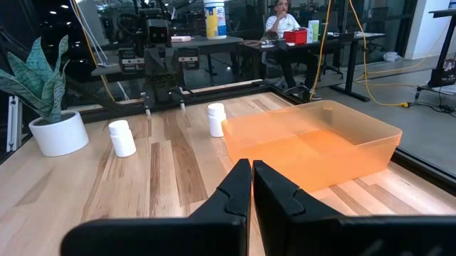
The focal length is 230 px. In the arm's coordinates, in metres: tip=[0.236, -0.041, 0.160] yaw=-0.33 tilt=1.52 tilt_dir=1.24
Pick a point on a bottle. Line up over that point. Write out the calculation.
Bottle: pixel (122, 141)
Where the gripper would land: below the picture
Offset right in the picture ~ -0.250 m
Offset up in the picture ~ 0.332 m
Picture right, in the arm's axes = (cos(yaw), sin(yaw)) = (cos(-0.33), sin(-0.33)) = (0.946, -0.324)
Picture up, in the arm's axes = (-sin(yaw), cos(yaw)) = (0.324, 0.946)
Move = offset right * picture right + offset up * picture up = -0.250 * (0.946, -0.324) + 0.332 * (0.324, 0.946) = (-0.129, 0.395) m
New position = tip + move = (0.236, -0.041) + (-0.129, 0.395) = (0.107, 0.354) m
Length of the move = sqrt((-0.129)**2 + 0.395**2) = 0.416 m
Lined up before the move (within 0.02 m)? 0.416 >= 0.02, so no
